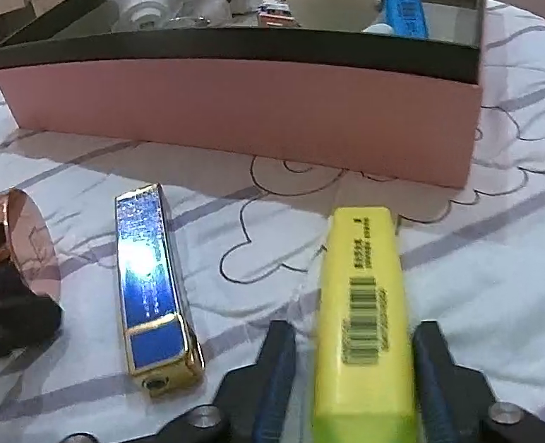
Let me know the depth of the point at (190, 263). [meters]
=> 0.154 meters
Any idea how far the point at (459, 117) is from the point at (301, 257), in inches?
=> 2.9 inches
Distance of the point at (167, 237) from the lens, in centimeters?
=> 14.9 centimeters
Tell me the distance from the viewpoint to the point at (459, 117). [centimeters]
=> 13.7 centimeters
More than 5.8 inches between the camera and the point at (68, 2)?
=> yes
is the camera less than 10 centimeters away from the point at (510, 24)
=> no
